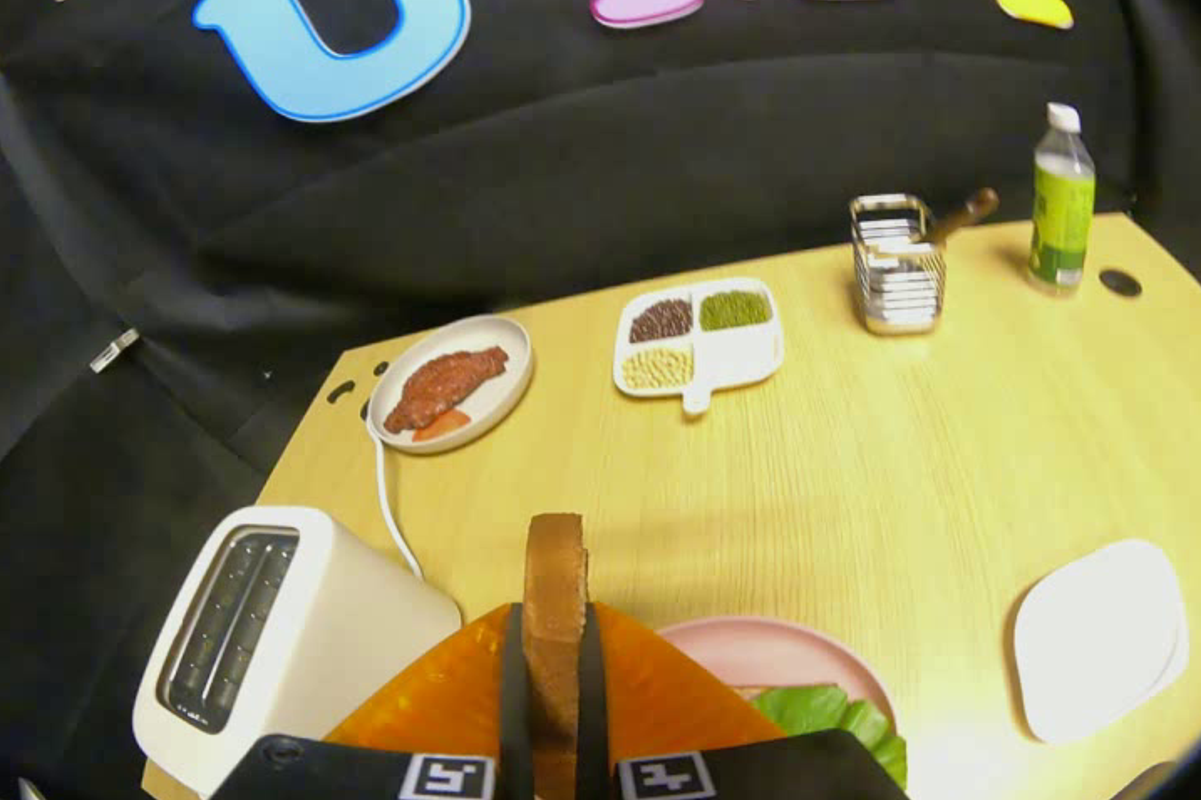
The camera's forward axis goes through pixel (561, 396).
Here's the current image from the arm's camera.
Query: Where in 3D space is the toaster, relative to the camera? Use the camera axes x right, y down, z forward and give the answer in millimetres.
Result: (-116, 112, 210)
